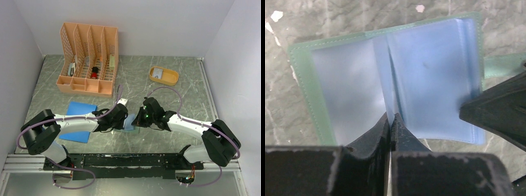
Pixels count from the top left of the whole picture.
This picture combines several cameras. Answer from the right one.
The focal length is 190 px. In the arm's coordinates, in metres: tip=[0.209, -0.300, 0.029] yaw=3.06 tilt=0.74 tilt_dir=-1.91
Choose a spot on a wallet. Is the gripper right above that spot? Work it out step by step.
Wallet: at (425, 76)
Where the gripper would land: (387, 108)
Error right in the picture ~ 0.024 m
Error up in the picture ~ 0.032 m
Picture right, in the arm's axes = (cos(yaw), sin(yaw)) = (cos(3.06), sin(3.06)) = (-0.997, 0.082)
Picture up, in the arm's axes = (-sin(yaw), cos(yaw)) = (-0.082, -0.997)
Move = error right * picture right + error up * picture up = 0.024 * (-0.997, 0.082) + 0.032 * (-0.082, -0.997) = (-0.027, -0.030) m
New position = tip + move = (0.209, -0.300) + (-0.027, -0.030) = (0.182, -0.330) m
Distance to move = sqrt((-0.027)**2 + (-0.030)**2) = 0.040 m
Lined up (within 0.02 m)? 0.040 >= 0.02, so no
